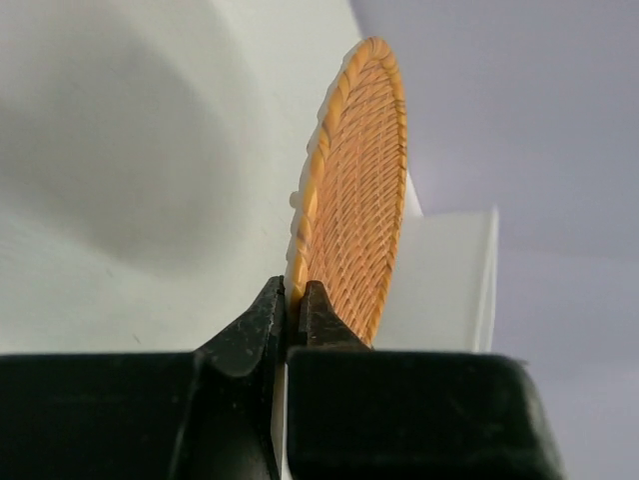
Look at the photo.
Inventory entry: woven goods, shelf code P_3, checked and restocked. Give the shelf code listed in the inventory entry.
The shelf code listed is P_3.

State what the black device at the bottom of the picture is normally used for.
It is used for grasping and holding objects.

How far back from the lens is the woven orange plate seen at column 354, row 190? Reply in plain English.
Measured from the camera, the woven orange plate seen at column 354, row 190 is 18.4 centimeters away.

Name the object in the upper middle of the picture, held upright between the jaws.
A woven wicker plate or shallow basket.

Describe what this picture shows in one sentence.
A dark gripper holds a woven, orange-tan wicker item by its edge above a pale surface, with a plain light purplish-grey area to the right.

